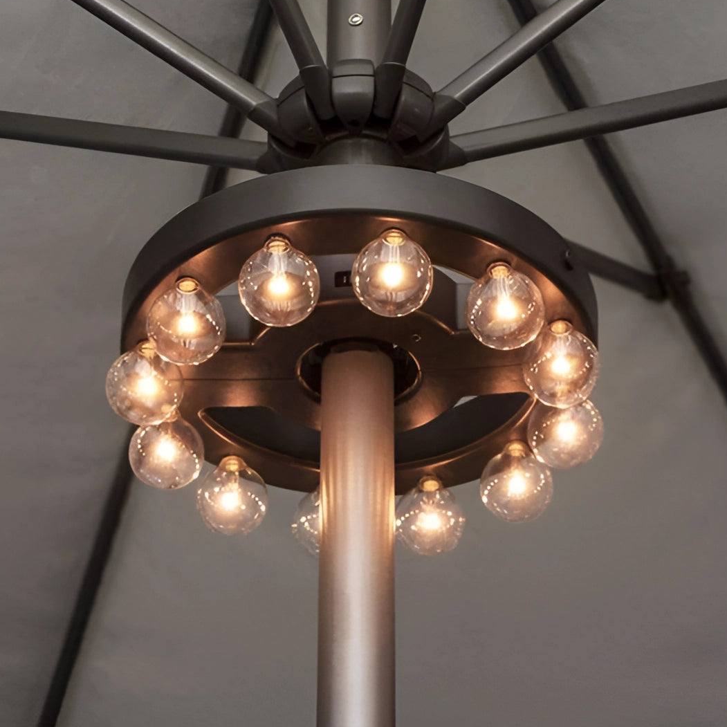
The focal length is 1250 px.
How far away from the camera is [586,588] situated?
3.89 meters

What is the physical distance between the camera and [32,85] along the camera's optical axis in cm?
300

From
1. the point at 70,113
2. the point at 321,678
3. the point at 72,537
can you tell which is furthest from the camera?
the point at 72,537

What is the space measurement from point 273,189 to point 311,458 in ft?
2.83

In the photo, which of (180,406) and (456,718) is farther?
(456,718)

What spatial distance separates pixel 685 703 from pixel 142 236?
2.26m

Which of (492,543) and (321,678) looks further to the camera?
(492,543)

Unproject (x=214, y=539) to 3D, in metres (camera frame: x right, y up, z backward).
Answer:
(-0.47, -0.56, -3.96)

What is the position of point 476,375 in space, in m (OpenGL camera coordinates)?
(0.22, -0.02, -2.37)

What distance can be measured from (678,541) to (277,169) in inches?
80.7

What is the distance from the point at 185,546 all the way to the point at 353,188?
2266 mm

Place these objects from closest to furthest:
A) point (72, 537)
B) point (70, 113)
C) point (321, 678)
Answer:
point (321, 678) → point (70, 113) → point (72, 537)

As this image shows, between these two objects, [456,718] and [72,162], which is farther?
[456,718]

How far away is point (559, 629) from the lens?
13.0ft

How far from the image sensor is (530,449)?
8.33ft

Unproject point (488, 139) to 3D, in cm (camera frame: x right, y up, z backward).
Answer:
(24, 42, -236)

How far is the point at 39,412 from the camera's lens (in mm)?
3523

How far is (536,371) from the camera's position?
2213 millimetres

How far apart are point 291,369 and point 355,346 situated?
131mm

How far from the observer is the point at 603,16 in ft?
9.73

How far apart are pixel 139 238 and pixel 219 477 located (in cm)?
94

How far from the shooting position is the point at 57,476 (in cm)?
367

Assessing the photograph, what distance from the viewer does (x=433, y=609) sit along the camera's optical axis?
399cm
